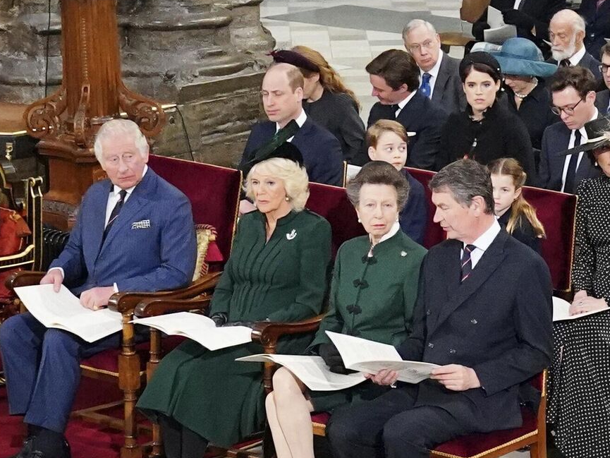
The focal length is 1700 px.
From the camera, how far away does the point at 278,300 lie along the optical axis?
221 inches

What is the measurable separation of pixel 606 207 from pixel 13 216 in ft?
7.55

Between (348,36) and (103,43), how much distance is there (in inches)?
272

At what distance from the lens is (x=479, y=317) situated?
5038 millimetres

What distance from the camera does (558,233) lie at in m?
5.84

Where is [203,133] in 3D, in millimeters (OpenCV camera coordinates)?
(-521, -488, 8710)

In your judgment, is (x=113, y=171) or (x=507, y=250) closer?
(x=507, y=250)

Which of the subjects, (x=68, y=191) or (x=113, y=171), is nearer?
(x=113, y=171)

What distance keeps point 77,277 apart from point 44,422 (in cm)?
73

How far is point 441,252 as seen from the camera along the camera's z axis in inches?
202

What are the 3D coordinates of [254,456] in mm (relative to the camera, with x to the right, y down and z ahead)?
(-167, 761, 5691)

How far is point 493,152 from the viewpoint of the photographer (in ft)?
21.9

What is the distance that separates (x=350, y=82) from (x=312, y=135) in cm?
520

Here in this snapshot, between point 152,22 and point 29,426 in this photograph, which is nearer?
point 29,426

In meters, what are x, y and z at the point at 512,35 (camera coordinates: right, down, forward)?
(1.26, -1.18, 10.39)

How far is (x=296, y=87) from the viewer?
22.1 ft

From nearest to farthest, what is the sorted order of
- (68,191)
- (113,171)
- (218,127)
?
(113,171) < (68,191) < (218,127)

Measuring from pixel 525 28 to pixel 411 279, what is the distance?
17.3ft

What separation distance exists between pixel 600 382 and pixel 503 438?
2.82 feet

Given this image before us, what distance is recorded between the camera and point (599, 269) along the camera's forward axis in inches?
230

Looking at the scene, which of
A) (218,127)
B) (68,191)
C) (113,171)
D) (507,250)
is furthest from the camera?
(218,127)

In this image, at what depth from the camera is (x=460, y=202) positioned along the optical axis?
16.4 ft

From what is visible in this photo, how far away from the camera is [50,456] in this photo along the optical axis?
18.4ft
